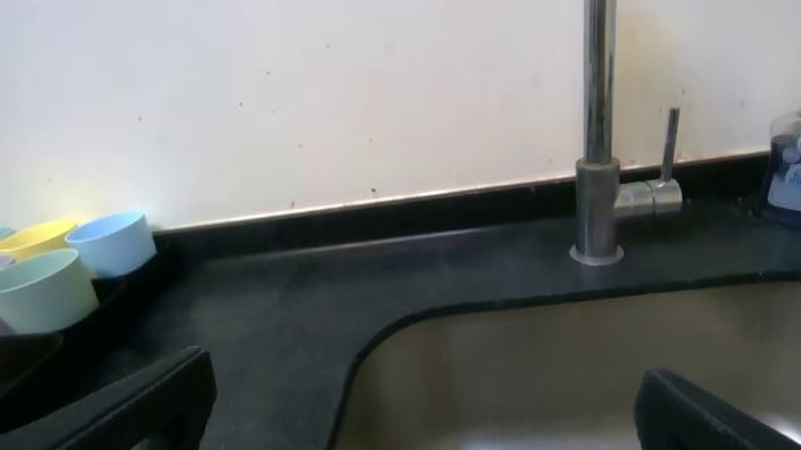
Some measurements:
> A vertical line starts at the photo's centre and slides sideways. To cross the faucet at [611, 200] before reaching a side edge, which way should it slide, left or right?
right
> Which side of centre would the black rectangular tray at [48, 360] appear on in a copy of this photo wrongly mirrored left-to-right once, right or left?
right
